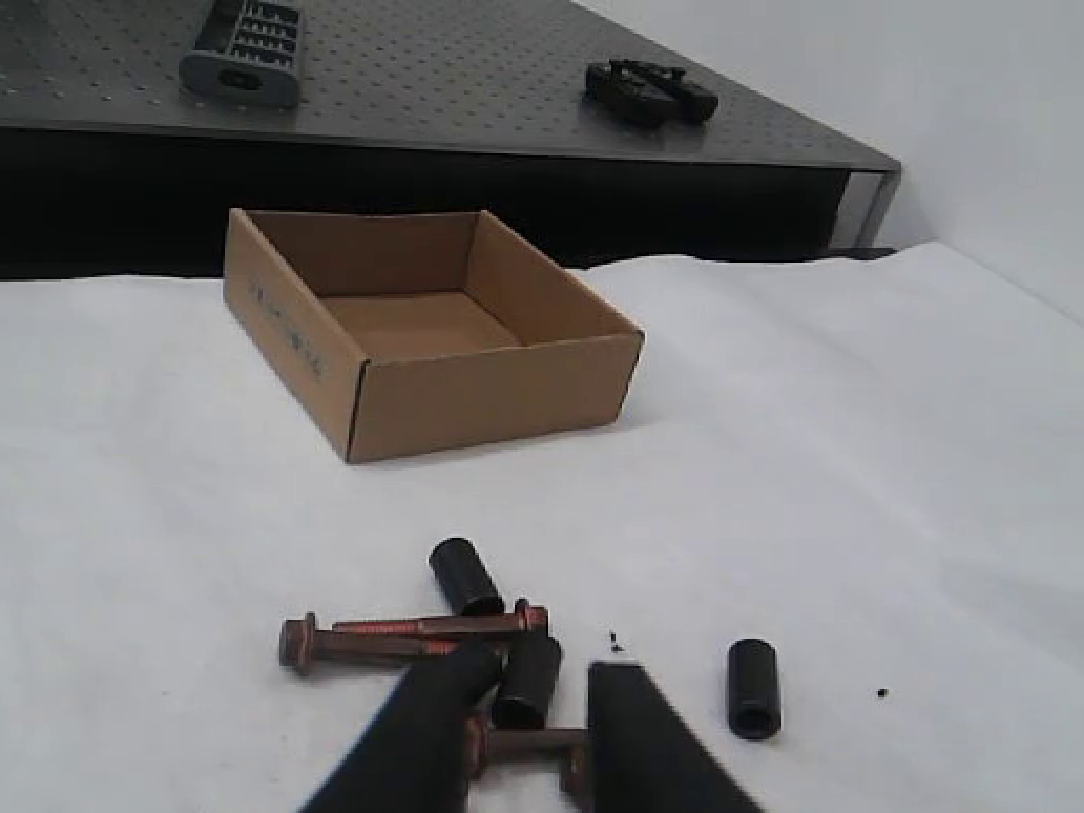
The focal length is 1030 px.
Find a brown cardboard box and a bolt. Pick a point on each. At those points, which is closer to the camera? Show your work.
Brown cardboard box: pixel (423, 335), depth ≈ 54.2 cm
Bolt: pixel (301, 645), depth ≈ 32.4 cm
Compare the depths: 32.4 < 54.2
Closer to the camera: bolt
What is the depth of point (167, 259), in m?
0.586
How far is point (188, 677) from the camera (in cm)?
31.8
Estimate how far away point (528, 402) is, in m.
0.467
